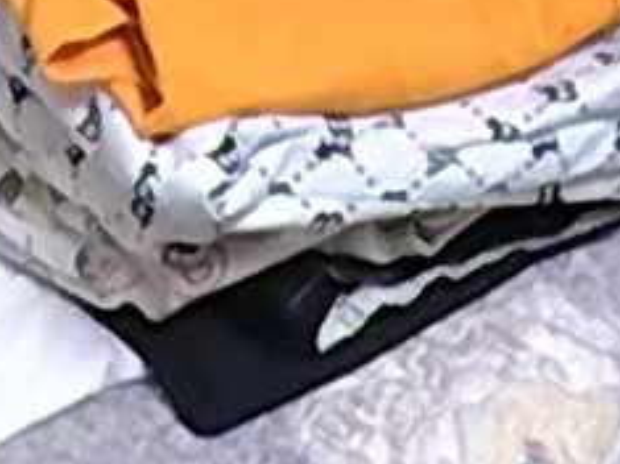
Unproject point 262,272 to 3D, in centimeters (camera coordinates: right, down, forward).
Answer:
(-1.8, 1.5, 61.4)

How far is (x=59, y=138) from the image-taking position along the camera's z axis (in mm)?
611

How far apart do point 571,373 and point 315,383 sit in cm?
10.6

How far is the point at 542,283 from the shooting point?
687mm

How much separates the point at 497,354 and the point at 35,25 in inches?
8.78

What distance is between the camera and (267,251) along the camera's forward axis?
600mm

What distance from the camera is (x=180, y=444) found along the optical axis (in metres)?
0.607

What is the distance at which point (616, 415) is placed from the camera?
0.669 m

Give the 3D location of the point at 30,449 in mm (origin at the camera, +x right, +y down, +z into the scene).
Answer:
(-102, 80, 598)

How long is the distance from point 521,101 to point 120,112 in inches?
6.22

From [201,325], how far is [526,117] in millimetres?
146

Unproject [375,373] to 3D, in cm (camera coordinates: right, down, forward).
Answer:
(2.6, 5.5, 64.1)

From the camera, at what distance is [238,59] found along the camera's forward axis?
58.4 centimetres

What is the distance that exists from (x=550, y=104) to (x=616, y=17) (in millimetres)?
50

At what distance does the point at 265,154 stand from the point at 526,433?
6.28 inches

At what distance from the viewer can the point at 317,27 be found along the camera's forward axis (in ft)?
1.990

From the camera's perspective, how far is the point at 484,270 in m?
0.690

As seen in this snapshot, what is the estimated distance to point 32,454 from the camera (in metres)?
0.596
